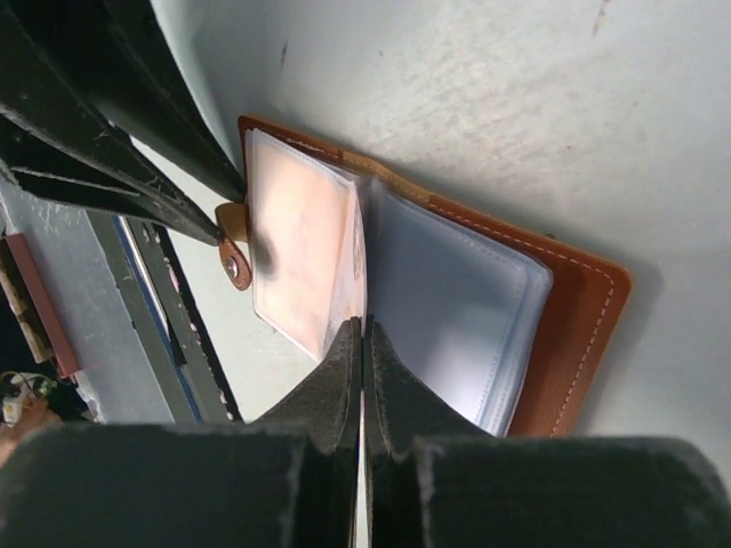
If you measured straight from the surface at <112, 187> to the surface at <95, 139> with a ruler, what would you get?
approximately 3.0 cm
For the log: distance between the surface at <264, 273> and the surface at <202, 202>?
approximately 7.1 cm
Which of the surface at <465, 193> and the surface at <112, 187> is at the front, depth-wise?
the surface at <465, 193>
From this vantage point, how far off is the surface at <264, 273>?
approximately 22.1 cm
depth of the surface at <425, 198>
approximately 15.2 cm
Need to know if the surface at <202, 202> is further from the camera than the surface at <607, 292>.
yes
Range to the surface at <95, 139>?
approximately 16.1 cm
